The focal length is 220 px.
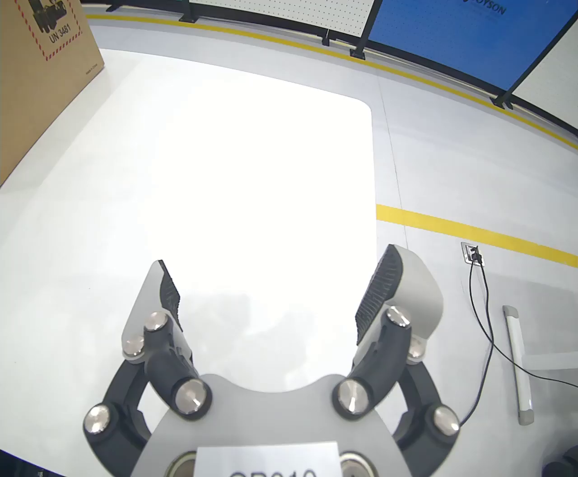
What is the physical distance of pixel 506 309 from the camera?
98.4 centimetres

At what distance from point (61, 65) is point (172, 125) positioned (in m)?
0.179

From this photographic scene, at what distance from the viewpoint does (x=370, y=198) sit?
1.056 ft

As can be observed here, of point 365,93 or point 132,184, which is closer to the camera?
point 132,184

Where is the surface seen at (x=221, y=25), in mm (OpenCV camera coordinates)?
(-503, -1854, 1746)

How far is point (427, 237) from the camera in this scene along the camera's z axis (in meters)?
1.123

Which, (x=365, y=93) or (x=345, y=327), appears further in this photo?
(x=365, y=93)

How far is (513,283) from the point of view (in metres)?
1.074

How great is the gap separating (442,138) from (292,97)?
5.504 ft

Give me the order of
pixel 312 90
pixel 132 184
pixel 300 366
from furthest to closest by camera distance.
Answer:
pixel 312 90, pixel 132 184, pixel 300 366

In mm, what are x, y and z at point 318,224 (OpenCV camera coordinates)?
(48, -20, 290)

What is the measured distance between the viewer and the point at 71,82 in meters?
0.307

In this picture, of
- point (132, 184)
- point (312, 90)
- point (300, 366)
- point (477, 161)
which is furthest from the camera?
point (477, 161)

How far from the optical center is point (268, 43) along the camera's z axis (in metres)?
1.719

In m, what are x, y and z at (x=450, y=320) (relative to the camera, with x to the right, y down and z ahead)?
(0.765, 0.356, 0.959)

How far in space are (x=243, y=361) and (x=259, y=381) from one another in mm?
23

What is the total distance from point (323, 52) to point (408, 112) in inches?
35.86

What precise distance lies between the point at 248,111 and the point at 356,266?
308mm

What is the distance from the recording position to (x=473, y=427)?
762mm

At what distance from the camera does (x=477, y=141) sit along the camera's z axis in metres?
1.583

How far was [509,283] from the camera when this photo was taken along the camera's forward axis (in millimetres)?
1072

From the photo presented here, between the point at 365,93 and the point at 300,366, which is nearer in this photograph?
the point at 300,366

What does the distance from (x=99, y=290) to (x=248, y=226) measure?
6.48 inches
